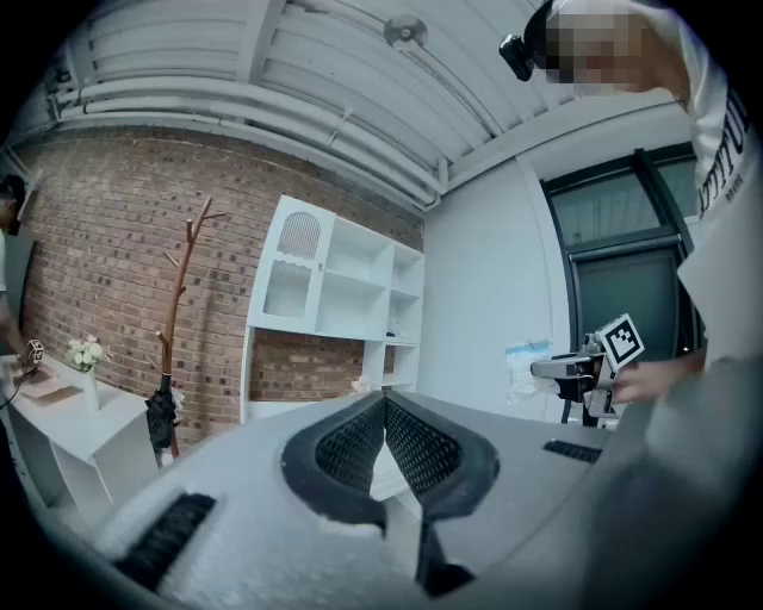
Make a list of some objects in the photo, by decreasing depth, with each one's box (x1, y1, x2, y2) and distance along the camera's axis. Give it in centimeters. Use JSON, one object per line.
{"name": "white flower bouquet", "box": [351, 375, 373, 393], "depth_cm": 93.1}
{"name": "white cabinet", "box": [241, 195, 424, 422], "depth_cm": 84.1}

